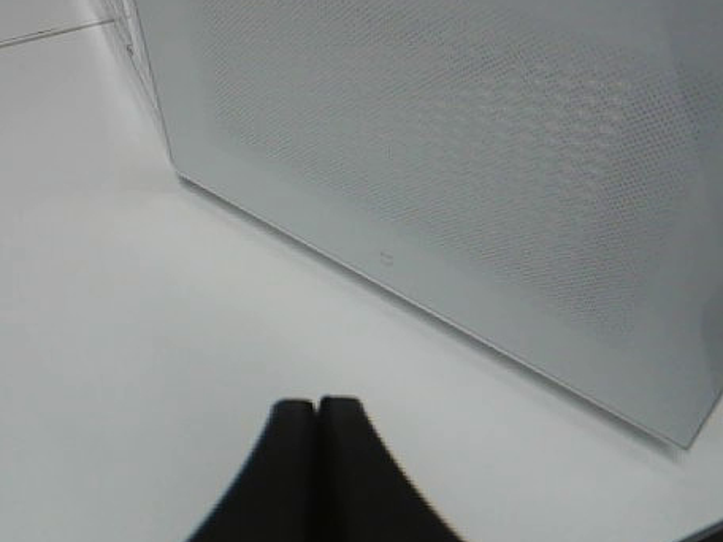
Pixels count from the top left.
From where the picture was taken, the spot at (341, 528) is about 3.3 inches away.
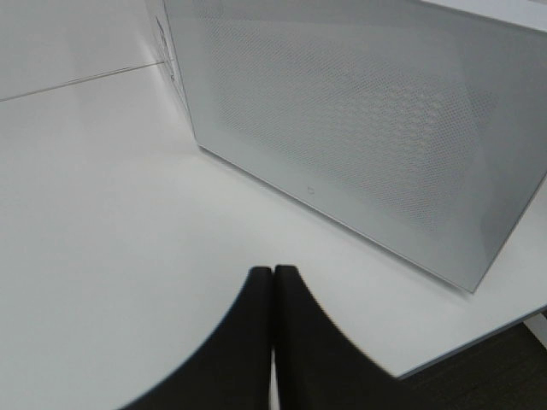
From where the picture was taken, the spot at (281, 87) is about 14.5 inches away.
